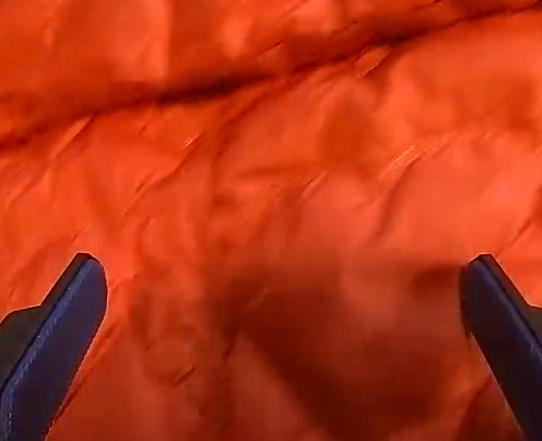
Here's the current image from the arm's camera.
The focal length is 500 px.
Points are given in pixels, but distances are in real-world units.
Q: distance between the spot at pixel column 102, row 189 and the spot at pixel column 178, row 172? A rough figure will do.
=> 3 centimeters
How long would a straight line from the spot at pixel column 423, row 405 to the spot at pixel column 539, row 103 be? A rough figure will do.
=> 9 centimeters
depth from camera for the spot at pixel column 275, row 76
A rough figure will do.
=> 18 centimeters
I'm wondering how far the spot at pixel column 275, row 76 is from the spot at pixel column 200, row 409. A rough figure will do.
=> 12 centimeters
